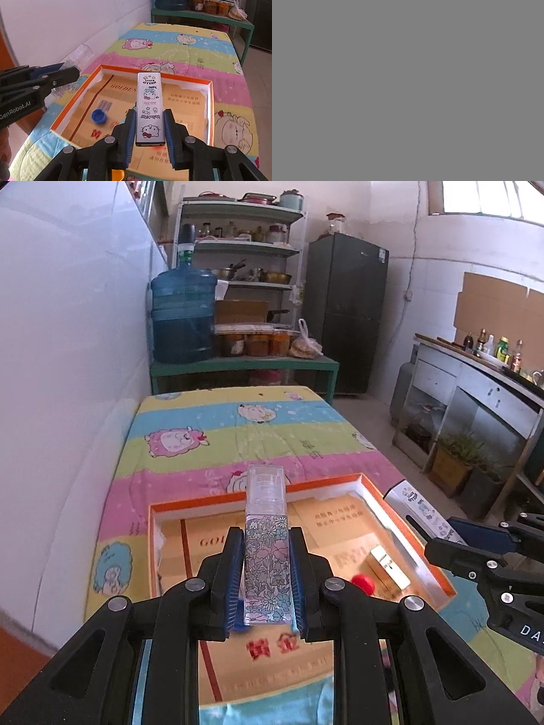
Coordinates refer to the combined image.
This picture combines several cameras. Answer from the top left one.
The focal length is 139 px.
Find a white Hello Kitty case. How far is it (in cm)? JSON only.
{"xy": [149, 108], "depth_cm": 12.3}
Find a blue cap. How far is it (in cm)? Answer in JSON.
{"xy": [99, 116], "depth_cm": 26.6}
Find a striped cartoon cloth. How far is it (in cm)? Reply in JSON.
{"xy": [185, 53], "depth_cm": 47.2}
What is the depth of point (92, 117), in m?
0.260
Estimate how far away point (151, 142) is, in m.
0.103
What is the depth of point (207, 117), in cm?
26.3
